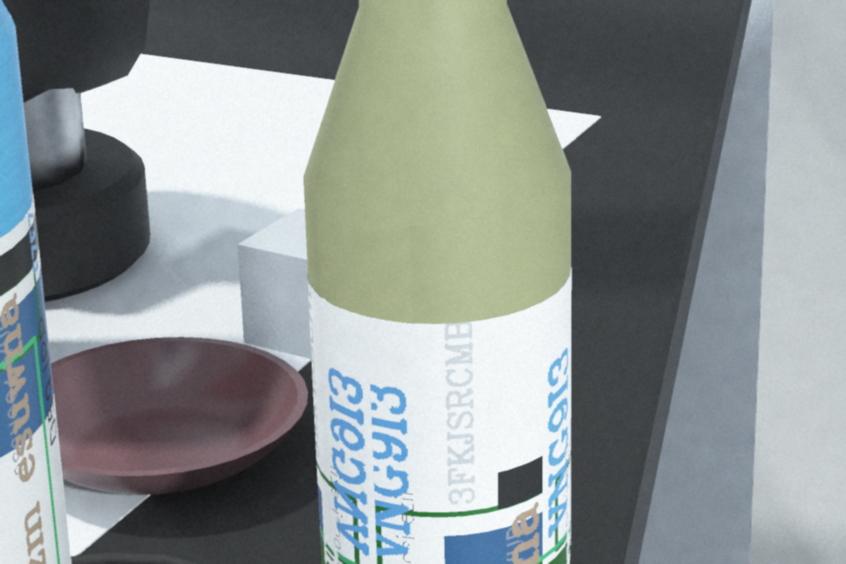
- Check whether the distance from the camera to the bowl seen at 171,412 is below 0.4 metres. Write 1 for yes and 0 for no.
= 0
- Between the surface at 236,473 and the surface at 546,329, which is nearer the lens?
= surface at 546,329
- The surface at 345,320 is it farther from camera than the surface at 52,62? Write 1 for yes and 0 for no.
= 0
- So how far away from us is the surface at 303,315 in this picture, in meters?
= 0.712
